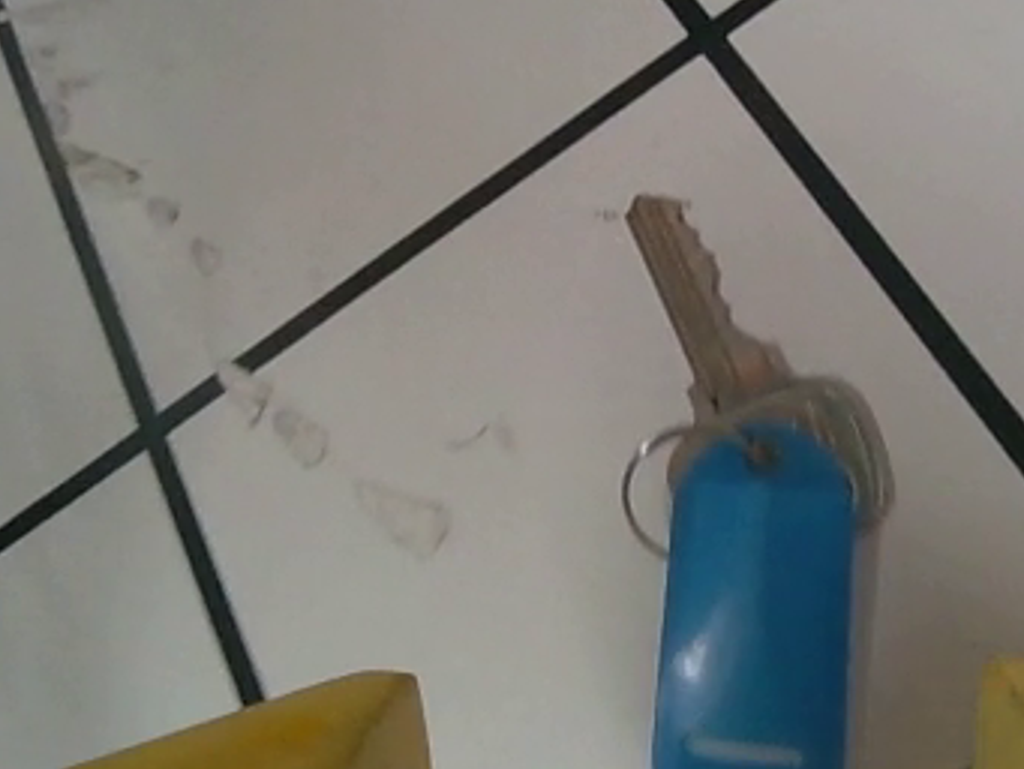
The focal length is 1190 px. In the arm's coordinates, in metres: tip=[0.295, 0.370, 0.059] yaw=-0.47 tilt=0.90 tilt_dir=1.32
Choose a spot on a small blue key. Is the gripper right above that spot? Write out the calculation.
Small blue key: at (752, 662)
Spot straight below the gripper: (793, 750)
Error right in the image ≈ -0.005 m
Error up in the image ≈ 0.009 m
Image right, in the arm's axes = (cos(yaw), sin(yaw)) = (cos(-0.47), sin(-0.47)) = (0.892, -0.453)
Image up, in the arm's axes = (-sin(yaw), cos(yaw)) = (0.453, 0.892)
Move = error right × image right + error up × image up = -0.005 × (0.892, -0.453) + 0.009 × (0.453, 0.892) = (0.000, 0.010) m
Target = tip + move = (0.295, 0.370) + (0.000, 0.010) = (0.295, 0.380) m
Distance to move = √(0.000² + 0.010²) = 0.010 m
Lined up (within 0.02 m)? 0.010 < 0.02, so yes
